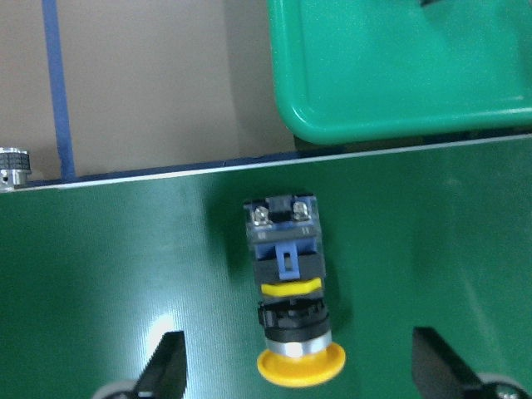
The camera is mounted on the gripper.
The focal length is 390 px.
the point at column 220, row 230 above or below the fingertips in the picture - Above.
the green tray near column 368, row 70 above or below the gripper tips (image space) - Above.
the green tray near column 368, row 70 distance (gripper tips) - 176 mm.
